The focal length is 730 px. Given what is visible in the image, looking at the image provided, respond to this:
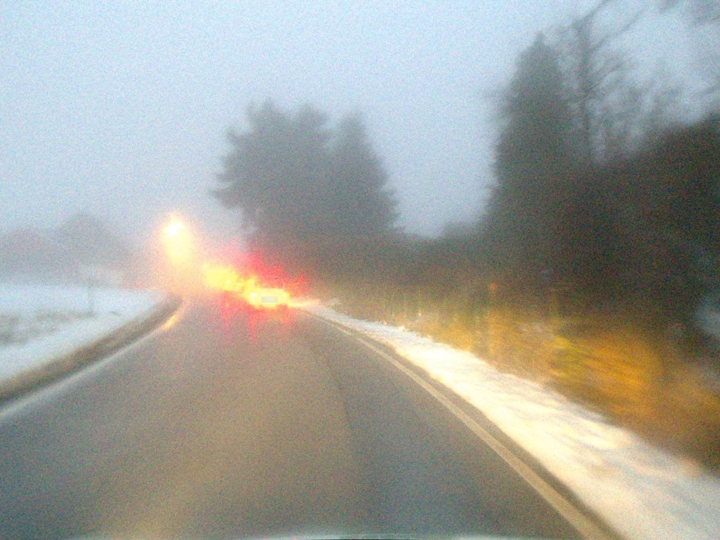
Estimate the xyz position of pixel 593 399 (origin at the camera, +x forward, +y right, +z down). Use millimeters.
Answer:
(8243, 2649, 1398)

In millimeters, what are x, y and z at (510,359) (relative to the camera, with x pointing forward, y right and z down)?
(11317, 2345, 1334)

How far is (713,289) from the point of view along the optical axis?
18.6 ft

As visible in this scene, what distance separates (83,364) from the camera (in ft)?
40.6

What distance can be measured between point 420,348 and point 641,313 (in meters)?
7.00

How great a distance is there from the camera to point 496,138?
48.5 feet

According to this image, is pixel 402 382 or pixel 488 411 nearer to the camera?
pixel 488 411

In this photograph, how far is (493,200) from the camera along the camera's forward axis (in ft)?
46.6

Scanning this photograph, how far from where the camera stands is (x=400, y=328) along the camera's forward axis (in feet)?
61.4

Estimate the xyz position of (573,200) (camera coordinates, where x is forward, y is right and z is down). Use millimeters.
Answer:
(9071, 2673, -834)

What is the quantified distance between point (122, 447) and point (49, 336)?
1179 cm

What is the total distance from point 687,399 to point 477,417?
8.46 feet

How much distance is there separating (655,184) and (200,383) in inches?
243

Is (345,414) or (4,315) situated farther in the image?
(4,315)

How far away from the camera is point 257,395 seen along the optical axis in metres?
8.86

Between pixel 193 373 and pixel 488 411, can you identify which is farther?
pixel 193 373

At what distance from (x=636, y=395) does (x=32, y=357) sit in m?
10.1

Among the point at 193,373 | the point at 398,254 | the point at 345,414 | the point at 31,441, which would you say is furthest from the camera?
the point at 398,254

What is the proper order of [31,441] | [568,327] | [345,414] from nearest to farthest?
1. [31,441]
2. [345,414]
3. [568,327]

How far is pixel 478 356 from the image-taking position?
41.4 ft

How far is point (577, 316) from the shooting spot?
840 centimetres

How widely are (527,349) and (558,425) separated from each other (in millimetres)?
3598

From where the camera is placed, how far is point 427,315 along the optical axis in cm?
1805
